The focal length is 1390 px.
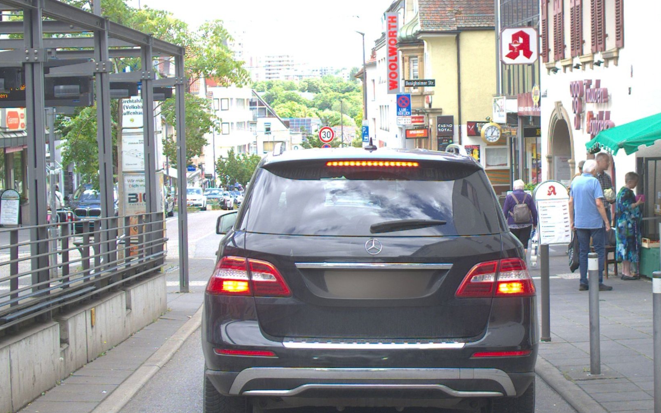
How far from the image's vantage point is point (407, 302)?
24.4 feet

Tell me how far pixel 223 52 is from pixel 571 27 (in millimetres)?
8722

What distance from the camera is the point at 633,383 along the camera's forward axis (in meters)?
10.5

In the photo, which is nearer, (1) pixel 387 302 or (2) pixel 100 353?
(1) pixel 387 302

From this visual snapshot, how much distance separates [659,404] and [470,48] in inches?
1892

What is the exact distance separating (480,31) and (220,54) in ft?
117

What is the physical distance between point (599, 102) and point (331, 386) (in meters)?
18.0

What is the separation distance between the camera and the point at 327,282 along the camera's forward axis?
291 inches

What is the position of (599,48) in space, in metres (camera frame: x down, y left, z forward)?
(-2.86, -4.89, 25.26)

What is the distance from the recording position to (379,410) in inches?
300

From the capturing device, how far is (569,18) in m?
27.8

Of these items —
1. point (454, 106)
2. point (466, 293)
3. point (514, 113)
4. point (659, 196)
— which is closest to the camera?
point (466, 293)

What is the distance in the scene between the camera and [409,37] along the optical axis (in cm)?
6875

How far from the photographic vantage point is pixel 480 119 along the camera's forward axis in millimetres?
56893

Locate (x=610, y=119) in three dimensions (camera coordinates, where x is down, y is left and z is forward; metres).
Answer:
(-1.46, -4.73, 23.50)

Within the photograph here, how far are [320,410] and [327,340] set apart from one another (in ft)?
1.53

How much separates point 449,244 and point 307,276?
0.77 m

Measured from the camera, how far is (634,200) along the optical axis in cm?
1989

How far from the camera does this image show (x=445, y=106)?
5687 centimetres

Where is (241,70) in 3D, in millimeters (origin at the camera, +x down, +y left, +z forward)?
(-2152, 1410, 22122)

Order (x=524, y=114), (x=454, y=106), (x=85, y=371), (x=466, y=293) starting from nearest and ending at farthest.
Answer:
(x=466, y=293)
(x=85, y=371)
(x=524, y=114)
(x=454, y=106)

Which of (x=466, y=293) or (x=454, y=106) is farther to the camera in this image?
(x=454, y=106)

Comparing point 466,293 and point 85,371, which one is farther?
point 85,371
